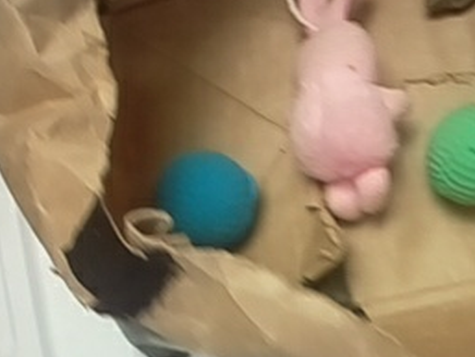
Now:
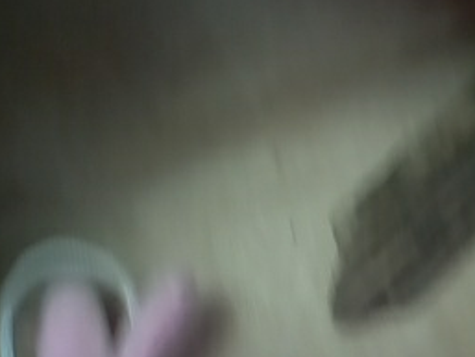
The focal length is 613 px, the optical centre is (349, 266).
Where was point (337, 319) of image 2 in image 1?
[425, 14]
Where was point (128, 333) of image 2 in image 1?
out of view
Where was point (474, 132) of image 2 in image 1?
out of view
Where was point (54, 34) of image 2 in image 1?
out of view
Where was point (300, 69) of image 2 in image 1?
out of view
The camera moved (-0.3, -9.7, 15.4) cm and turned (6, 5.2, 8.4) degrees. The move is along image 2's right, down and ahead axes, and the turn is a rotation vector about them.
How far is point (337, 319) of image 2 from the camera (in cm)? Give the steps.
Match in image 1: (425, 14)
Lens distortion: small
Without the rotation = (425, 14) rotated by (-6, -5.2, -8.4) degrees = (336, 83)
Shift in y = 83 - 319 = -236 px
Pixels from centre = 83 - 266 = -183 px
Depth = (focal length · move down - pixels from centre · move ahead) / shift = (613 · (-9.7) - (-183) · 15.4) / (-236) = (-5946.1 - (-2818.2)) / (-236) = -3127.9 / (-236) = 13.3 cm
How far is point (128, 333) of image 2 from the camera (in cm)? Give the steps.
Match in image 1: out of view, so can't triangulate
Depth ≈ 10.2 cm
